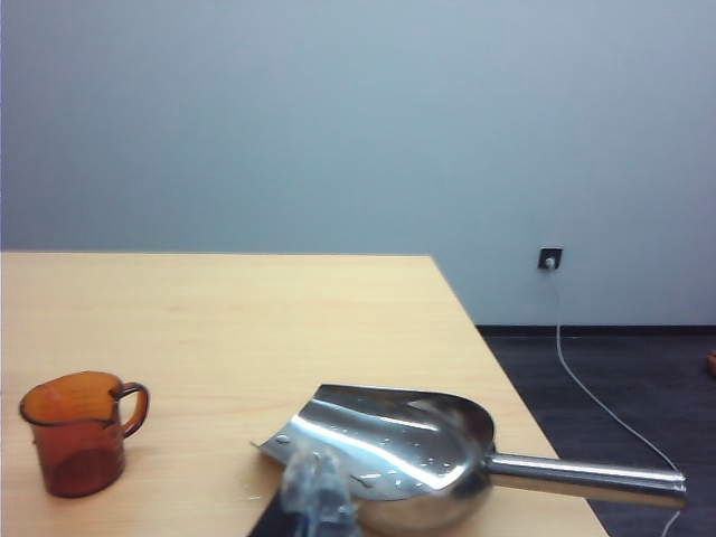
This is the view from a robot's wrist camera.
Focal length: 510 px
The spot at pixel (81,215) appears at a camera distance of 5.8 feet.
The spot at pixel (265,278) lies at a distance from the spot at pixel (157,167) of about 4.1 feet.
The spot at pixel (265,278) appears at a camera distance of 2.3 feet.
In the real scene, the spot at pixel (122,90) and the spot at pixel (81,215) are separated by 1.5 feet, point to point.
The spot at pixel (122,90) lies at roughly 5.4 feet from the camera.
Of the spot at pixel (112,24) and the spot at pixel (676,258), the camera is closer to the spot at pixel (112,24).
